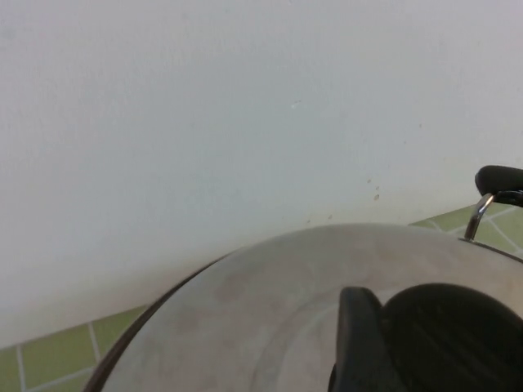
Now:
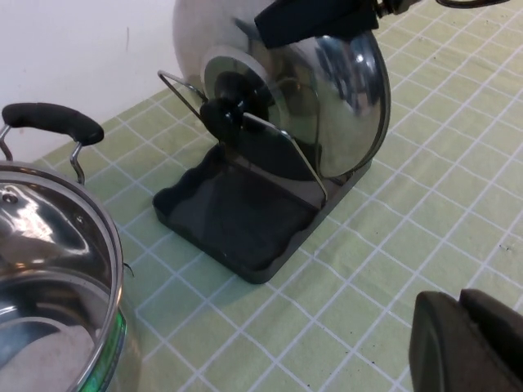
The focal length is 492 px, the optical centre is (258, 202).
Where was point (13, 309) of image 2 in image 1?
out of view
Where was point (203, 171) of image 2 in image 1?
out of view
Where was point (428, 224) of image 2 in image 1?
out of view
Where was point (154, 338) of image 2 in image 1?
out of view
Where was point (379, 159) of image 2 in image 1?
out of view
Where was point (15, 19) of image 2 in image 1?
[434, 66]
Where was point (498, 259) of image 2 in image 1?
out of view
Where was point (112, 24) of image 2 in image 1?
[516, 97]
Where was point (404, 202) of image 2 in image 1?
out of view
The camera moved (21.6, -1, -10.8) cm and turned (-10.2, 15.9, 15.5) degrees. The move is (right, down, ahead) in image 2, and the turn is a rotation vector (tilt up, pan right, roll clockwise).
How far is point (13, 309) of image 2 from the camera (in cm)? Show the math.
In image 1: out of view, so can't triangulate
Depth by eye ~ 43.9 cm
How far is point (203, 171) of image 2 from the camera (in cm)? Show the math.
In image 1: out of view, so can't triangulate
Depth by eye ~ 55.9 cm
